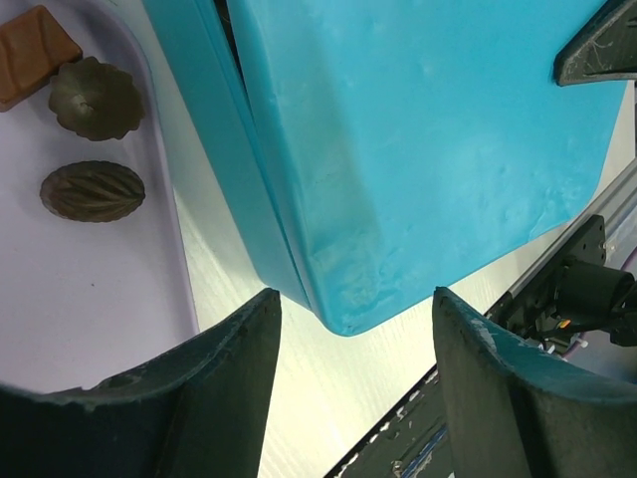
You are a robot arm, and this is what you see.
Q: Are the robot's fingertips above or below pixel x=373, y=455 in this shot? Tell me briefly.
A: The robot's fingertips appear above pixel x=373, y=455 in the shot.
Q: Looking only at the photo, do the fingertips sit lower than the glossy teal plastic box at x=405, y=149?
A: Yes.
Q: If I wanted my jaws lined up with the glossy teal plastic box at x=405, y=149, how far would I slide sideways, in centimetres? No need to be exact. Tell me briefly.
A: Something like 2 centimetres right.
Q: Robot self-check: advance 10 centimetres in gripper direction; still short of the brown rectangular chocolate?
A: no
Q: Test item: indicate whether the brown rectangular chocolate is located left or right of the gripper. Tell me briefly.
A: Left, as far as I can tell.
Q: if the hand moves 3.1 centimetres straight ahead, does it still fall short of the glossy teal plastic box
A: yes
